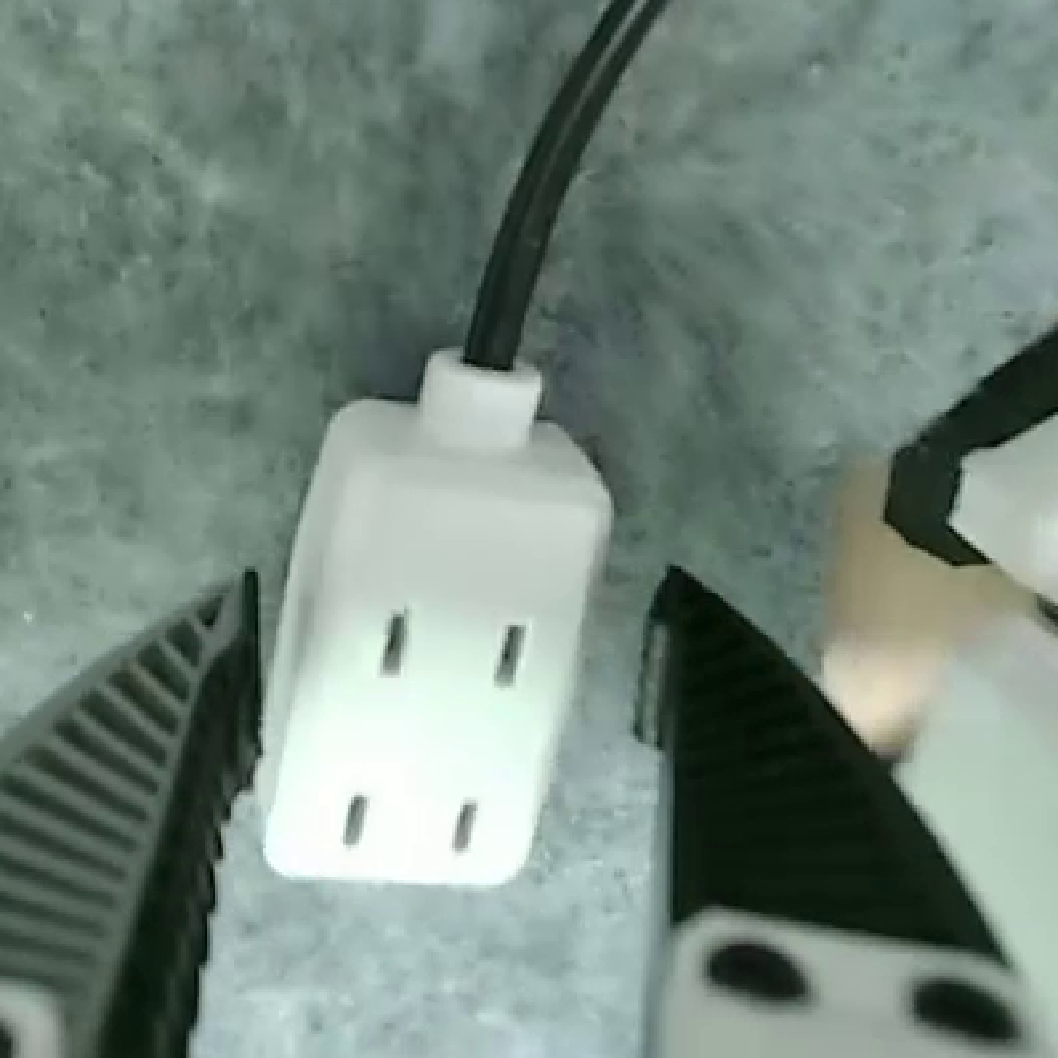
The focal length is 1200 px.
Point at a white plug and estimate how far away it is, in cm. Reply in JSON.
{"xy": [453, 530], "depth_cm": 11.6}
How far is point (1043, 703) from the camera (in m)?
0.123
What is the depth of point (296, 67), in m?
0.114
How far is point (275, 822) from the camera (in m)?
0.126
